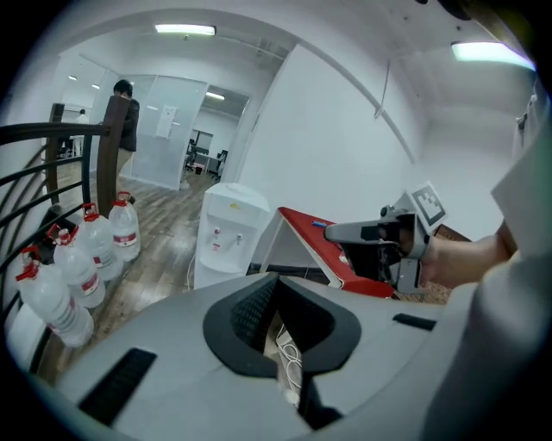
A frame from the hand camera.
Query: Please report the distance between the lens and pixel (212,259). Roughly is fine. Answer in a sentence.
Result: In camera coordinates, pixel (212,259) has a depth of 65 centimeters.
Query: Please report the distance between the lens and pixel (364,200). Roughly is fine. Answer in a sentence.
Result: In camera coordinates, pixel (364,200) has a depth of 130 centimeters.
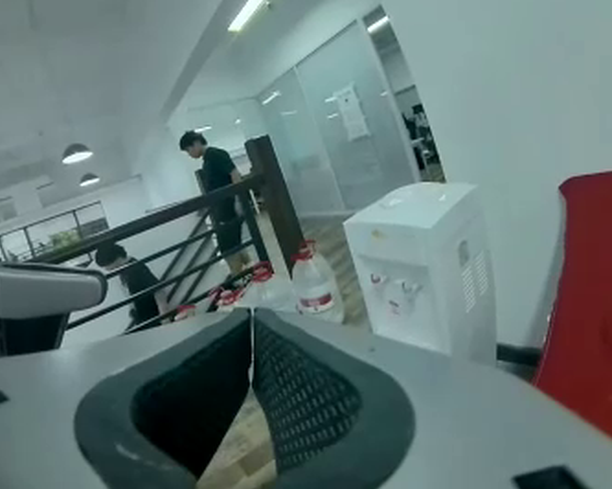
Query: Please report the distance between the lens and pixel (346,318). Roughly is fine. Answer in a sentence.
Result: In camera coordinates, pixel (346,318) has a depth of 180 centimeters.
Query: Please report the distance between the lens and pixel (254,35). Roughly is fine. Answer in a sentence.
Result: In camera coordinates, pixel (254,35) has a depth of 332 centimeters.
